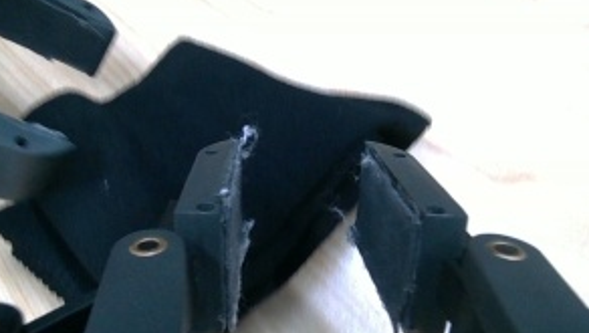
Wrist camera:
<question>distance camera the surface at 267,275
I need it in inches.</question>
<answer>The depth is 5.5 in.</answer>
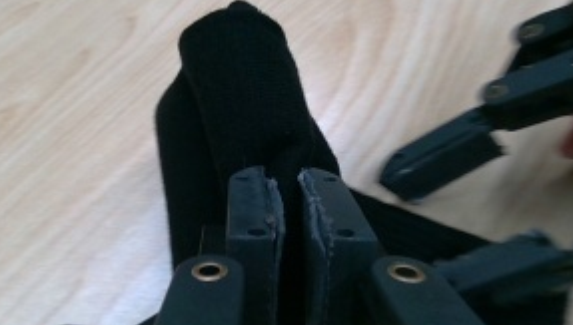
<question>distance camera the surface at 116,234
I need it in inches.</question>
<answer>The depth is 6.3 in.</answer>
